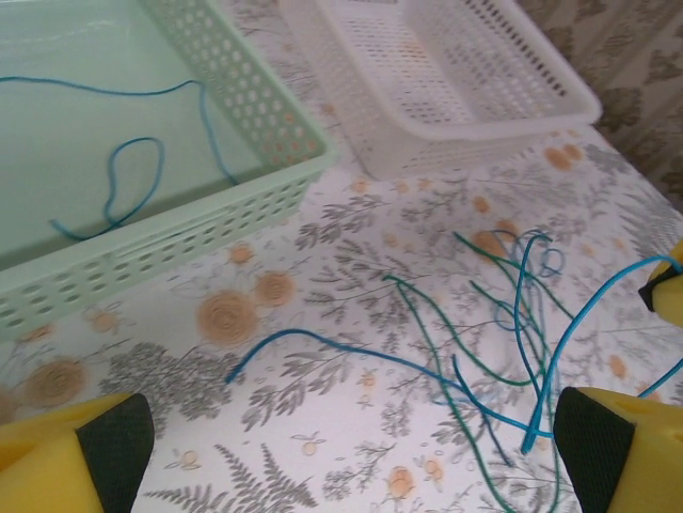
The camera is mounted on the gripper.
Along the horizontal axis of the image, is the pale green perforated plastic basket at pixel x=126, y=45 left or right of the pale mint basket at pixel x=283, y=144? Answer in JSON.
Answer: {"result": "left"}
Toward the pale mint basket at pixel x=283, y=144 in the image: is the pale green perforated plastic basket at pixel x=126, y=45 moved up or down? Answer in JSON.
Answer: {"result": "down"}
